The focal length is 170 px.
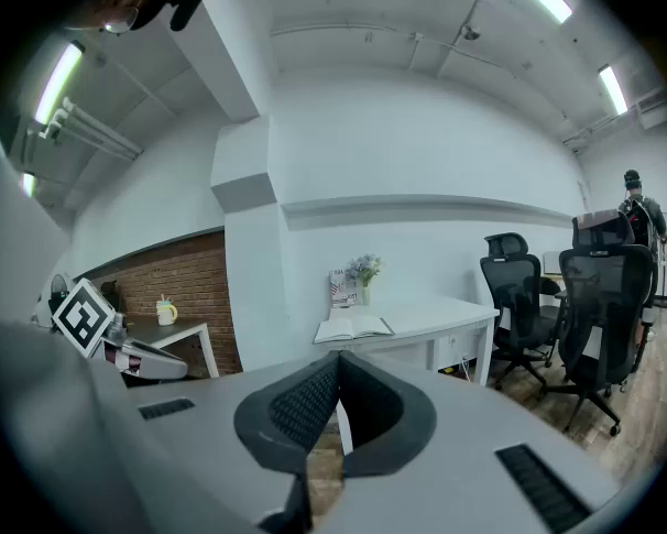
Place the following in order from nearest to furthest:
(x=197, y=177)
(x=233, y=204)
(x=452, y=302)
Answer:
(x=452, y=302), (x=233, y=204), (x=197, y=177)

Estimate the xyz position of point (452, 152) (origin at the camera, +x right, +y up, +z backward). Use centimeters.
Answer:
(95.8, 93.4, -100.8)

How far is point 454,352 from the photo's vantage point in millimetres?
1142

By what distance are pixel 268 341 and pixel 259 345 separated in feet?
0.242

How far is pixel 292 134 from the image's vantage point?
101.2 cm

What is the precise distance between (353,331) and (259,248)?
2.521ft

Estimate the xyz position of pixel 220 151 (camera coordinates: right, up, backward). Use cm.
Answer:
(-76.1, 77.4, -86.7)

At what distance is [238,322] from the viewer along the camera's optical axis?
1.008m

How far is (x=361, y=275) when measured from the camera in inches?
40.74

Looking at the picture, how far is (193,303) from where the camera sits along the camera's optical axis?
3.991ft

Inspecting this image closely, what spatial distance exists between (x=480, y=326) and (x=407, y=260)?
0.680 metres

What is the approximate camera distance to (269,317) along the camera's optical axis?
99.8 centimetres

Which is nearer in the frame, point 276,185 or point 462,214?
point 276,185

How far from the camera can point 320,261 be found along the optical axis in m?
1.176

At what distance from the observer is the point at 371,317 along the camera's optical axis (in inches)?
31.24

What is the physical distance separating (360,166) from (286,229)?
2.173 ft

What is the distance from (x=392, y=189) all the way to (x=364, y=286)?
67.5cm

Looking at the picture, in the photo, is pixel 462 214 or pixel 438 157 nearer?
pixel 438 157

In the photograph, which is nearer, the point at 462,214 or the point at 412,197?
the point at 412,197

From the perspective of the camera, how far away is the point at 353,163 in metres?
1.012

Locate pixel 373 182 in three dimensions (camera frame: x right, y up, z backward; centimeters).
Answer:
(26.3, 56.3, -101.4)

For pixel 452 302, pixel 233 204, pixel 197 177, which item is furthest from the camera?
pixel 197 177

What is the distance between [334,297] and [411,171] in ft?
3.415
